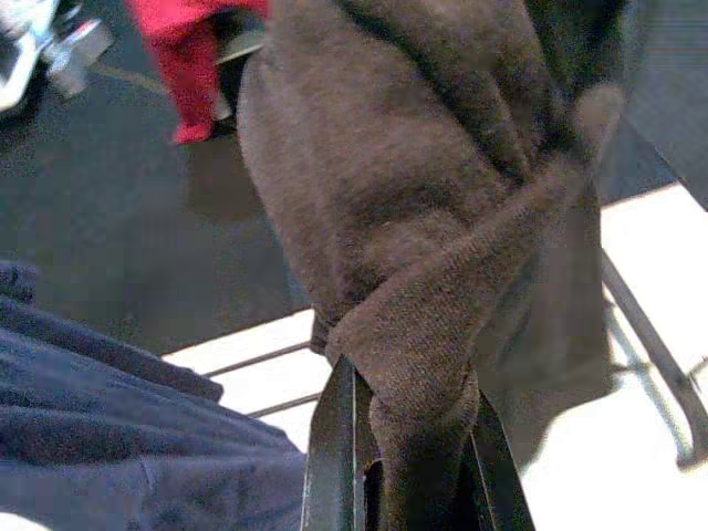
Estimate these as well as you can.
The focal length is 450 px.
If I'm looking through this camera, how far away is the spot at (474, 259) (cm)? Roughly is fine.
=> It's 7 cm away.
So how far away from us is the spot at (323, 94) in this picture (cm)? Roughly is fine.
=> It's about 9 cm away.
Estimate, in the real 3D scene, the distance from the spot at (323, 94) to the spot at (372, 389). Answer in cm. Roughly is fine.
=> Roughly 6 cm in a straight line.
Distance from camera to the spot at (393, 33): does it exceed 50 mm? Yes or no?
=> Yes
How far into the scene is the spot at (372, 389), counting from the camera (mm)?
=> Roughly 70 mm from the viewpoint.
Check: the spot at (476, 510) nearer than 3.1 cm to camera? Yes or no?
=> No
